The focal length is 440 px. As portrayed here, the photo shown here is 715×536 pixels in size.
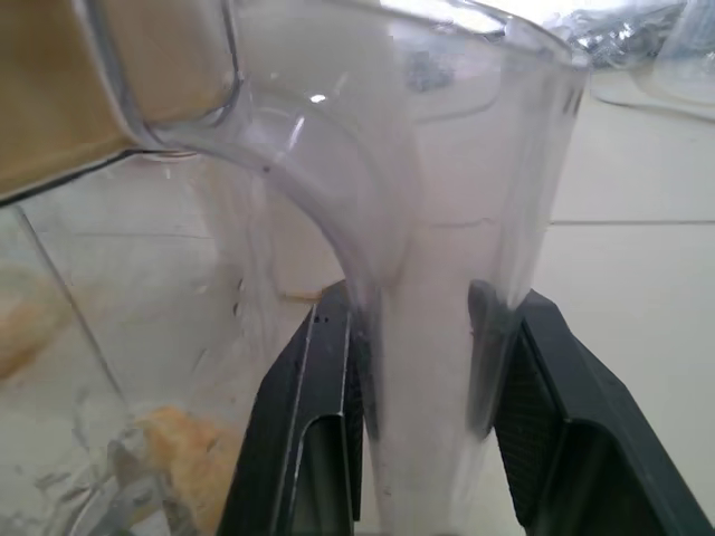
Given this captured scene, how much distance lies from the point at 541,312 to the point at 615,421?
0.021 m

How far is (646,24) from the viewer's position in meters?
0.443

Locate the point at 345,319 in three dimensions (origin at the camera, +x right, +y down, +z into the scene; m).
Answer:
(-0.001, 0.009, 0.075)

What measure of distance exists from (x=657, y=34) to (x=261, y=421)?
556 mm

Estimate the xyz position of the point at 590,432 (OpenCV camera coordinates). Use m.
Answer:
(0.032, 0.022, 0.059)

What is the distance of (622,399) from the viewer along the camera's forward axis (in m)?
0.063

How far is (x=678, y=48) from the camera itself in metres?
0.400

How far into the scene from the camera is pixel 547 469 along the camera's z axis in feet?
0.206

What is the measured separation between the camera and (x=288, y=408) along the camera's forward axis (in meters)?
0.061

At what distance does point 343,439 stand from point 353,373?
0.010 metres

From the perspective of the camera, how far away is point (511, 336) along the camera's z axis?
74 millimetres

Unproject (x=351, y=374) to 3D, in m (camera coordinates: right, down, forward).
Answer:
(0.000, 0.016, 0.067)

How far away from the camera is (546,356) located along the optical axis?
0.067 meters

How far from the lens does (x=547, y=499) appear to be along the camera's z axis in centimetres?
6.5

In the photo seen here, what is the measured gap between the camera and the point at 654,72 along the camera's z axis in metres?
0.412

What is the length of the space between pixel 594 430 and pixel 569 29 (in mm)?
538

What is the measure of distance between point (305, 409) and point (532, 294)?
4.6 cm
